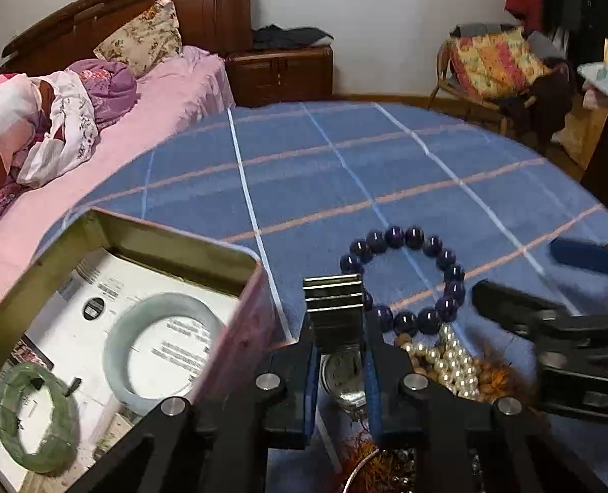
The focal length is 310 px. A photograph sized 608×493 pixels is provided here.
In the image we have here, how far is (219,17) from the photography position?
48.97 inches

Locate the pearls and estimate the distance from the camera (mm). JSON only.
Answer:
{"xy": [445, 360], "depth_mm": 128}

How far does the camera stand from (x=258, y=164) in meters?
0.280

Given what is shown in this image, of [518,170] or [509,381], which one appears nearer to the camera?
[509,381]

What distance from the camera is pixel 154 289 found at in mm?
185

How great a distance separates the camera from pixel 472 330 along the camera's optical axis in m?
0.159

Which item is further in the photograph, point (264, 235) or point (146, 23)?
point (146, 23)

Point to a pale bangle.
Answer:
(158, 350)

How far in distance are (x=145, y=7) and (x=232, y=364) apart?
1.847 meters

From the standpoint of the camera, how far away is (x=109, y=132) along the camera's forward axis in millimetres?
780

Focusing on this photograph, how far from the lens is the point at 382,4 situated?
4.633ft

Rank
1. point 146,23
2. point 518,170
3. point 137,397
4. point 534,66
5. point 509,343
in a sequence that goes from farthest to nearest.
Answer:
1. point 146,23
2. point 534,66
3. point 518,170
4. point 509,343
5. point 137,397

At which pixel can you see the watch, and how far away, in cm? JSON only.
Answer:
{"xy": [346, 374], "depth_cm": 11.6}

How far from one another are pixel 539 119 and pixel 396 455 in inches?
50.94

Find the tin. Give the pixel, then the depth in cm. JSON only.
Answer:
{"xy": [242, 263], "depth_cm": 15.4}

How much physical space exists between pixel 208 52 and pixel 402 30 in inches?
46.34

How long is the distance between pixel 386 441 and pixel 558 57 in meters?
1.552

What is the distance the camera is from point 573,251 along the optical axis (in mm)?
141

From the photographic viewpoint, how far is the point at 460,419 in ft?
0.192

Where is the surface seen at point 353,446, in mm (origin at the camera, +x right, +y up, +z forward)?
(20, -93, 122)

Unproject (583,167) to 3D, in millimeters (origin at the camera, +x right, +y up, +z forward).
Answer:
(1809, 521, 1377)

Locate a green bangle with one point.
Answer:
(39,420)

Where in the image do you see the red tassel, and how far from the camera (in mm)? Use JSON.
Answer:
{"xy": [370, 464], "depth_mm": 106}
